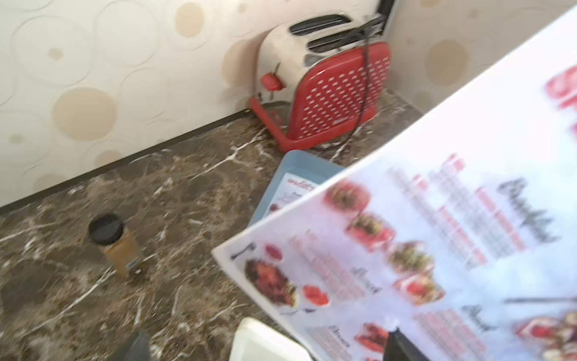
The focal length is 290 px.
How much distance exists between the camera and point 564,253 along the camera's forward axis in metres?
0.102

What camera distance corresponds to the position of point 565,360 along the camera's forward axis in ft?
0.416

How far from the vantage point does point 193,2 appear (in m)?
0.505

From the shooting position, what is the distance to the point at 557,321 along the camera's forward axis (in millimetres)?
117

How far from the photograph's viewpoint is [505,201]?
0.326ft

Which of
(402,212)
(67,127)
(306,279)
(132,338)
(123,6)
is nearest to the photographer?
(132,338)

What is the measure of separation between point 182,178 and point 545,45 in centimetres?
56.2

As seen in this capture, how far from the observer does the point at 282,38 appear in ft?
1.825

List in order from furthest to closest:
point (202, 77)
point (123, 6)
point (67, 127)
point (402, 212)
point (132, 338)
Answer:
point (202, 77) → point (67, 127) → point (123, 6) → point (402, 212) → point (132, 338)

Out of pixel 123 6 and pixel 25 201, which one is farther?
pixel 25 201

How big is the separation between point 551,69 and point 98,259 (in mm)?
550

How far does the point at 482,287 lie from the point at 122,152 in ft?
2.134

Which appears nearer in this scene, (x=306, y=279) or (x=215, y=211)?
(x=306, y=279)

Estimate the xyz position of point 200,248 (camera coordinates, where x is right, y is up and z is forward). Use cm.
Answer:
(-15.3, -10.9, 48.5)

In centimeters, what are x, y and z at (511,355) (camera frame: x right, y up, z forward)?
(9.7, -7.2, 13.4)

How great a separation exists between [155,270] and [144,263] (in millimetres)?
23

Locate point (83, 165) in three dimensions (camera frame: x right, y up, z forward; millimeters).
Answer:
(-418, 29, 555)

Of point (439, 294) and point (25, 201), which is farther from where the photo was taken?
point (25, 201)

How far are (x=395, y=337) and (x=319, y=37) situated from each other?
1.806 feet

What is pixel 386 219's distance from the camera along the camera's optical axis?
116mm

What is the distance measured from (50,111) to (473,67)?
2.887 feet

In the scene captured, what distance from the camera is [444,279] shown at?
12.3 cm

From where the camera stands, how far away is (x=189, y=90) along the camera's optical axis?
0.611 metres
